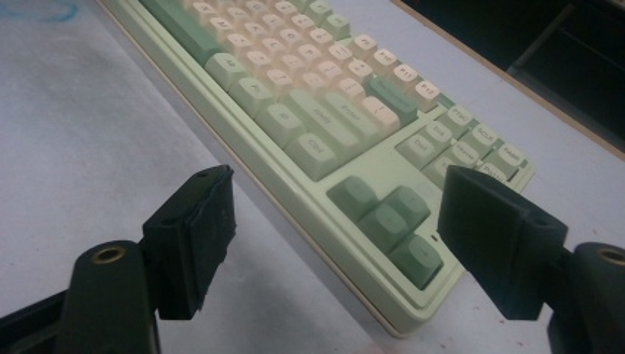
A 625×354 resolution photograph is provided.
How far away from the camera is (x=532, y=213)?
7.2cm

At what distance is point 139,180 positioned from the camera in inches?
5.72

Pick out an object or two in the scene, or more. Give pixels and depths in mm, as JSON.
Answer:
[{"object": "keyboard", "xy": [295, 95], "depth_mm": 173}]

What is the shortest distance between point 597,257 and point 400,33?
35.9 cm

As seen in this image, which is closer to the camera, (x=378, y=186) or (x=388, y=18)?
(x=378, y=186)

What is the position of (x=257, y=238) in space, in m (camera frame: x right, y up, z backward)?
(-0.025, -0.028, -0.146)

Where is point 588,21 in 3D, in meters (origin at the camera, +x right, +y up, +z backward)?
(1.039, 0.583, -1.196)

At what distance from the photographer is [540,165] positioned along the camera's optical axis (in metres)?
0.277

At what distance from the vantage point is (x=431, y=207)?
16.0 cm

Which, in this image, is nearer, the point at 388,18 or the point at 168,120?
the point at 168,120

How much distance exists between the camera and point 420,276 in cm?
13.0

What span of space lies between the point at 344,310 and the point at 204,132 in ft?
0.382

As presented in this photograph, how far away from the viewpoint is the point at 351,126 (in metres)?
0.173

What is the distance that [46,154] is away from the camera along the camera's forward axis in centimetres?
13.9

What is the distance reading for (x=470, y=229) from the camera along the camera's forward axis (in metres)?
0.086

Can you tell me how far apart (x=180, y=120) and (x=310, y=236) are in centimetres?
9.7

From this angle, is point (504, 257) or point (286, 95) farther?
point (286, 95)

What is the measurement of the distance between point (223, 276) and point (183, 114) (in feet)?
0.319
